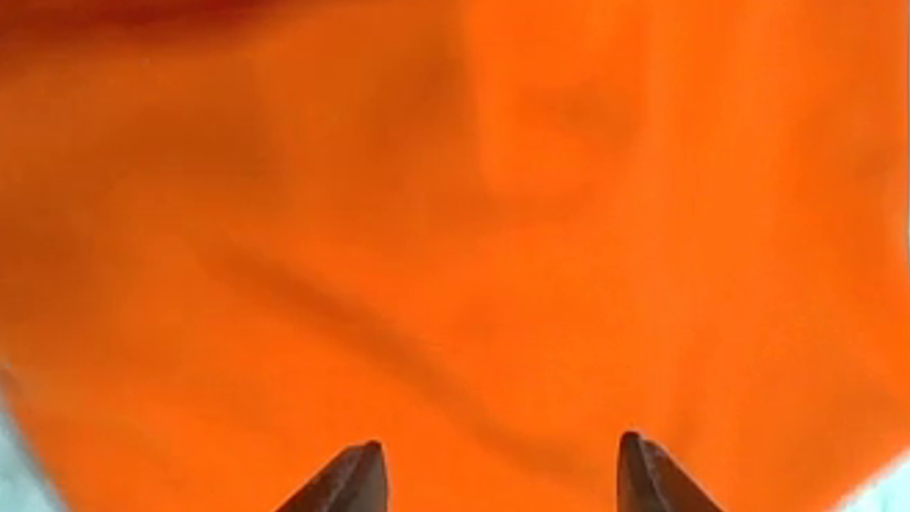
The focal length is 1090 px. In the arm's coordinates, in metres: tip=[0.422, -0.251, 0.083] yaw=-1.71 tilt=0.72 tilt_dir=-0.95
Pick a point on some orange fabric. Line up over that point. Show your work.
Orange fabric: at (391, 53)
Going straight down, the gripper lands at: (323, 322)
Offset right in the picture ~ 0.011 m
Offset up in the picture ~ 0.048 m
Picture right, in the arm's axes = (cos(yaw), sin(yaw)) = (cos(-1.71), sin(-1.71)) = (-0.139, -0.990)
Picture up, in the arm's axes = (-sin(yaw), cos(yaw)) = (0.990, -0.139)
Move = offset right * picture right + offset up * picture up = 0.011 * (-0.139, -0.990) + 0.048 * (0.990, -0.139) = (0.046, -0.018) m
New position = tip + move = (0.422, -0.251) + (0.046, -0.018) = (0.468, -0.269) m
Distance to move = sqrt(0.046**2 + (-0.018)**2) = 0.049 m
Lined up already (within 0.02 m)? 0.049 >= 0.02, so no
